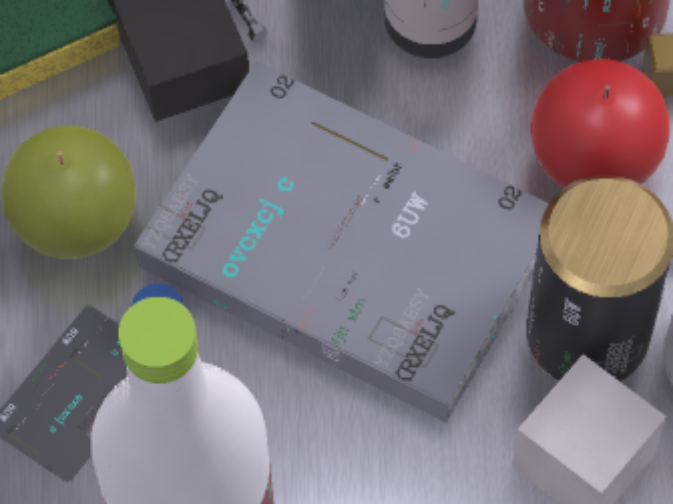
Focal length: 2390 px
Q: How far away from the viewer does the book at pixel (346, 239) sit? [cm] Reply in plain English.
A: In camera coordinates, the book at pixel (346, 239) has a depth of 126cm.
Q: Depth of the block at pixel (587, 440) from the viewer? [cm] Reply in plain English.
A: The distance from the camera to the block at pixel (587, 440) is 118cm.
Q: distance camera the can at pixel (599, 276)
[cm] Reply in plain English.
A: The z-distance from the camera to the can at pixel (599, 276) is 115cm.
